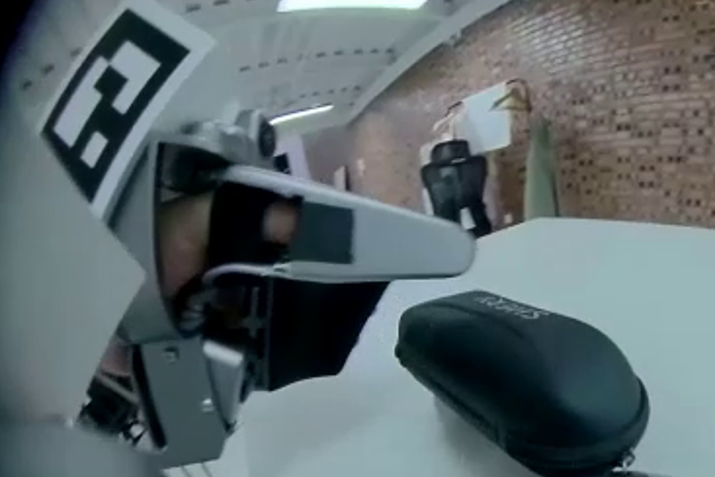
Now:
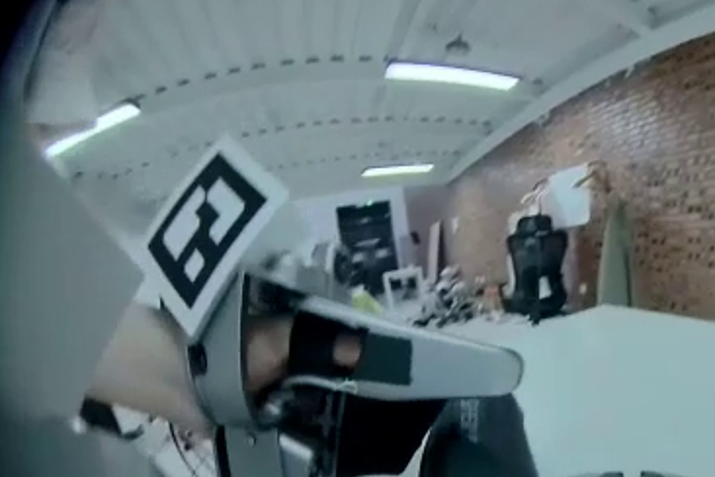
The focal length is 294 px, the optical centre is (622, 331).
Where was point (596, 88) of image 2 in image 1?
[515, 3]
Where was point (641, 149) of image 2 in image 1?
[565, 65]
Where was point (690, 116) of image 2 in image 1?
[618, 31]
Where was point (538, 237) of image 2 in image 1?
[454, 165]
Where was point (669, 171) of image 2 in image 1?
[595, 87]
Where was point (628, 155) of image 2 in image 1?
[550, 72]
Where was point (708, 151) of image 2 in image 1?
[637, 67]
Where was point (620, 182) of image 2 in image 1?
[542, 101]
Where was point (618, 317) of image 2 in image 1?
[555, 228]
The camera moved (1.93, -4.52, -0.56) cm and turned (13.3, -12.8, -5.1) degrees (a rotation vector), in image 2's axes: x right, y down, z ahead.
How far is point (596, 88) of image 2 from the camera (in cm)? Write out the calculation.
In image 1: (515, 3)
Lens distortion: too large to triangulate
Depth by eye ≈ 236.0 cm
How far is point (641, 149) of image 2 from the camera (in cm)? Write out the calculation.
In image 1: (565, 65)
Lens distortion: too large to triangulate
Depth by eye ≈ 225.6 cm
